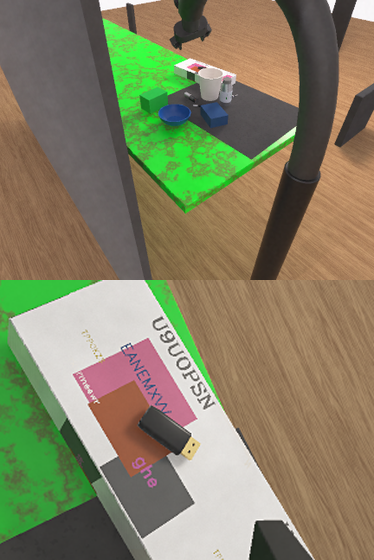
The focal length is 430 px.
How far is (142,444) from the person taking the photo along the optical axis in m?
0.29

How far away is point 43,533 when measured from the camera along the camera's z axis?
27.9 centimetres

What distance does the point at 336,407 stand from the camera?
1.43 m

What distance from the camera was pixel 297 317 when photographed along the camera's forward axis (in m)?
1.46

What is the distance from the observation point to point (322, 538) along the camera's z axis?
1.28 meters

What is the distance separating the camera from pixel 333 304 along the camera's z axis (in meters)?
1.54

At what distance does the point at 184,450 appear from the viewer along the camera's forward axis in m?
0.29

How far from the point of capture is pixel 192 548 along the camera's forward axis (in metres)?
0.28

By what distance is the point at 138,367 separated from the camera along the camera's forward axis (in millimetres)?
301
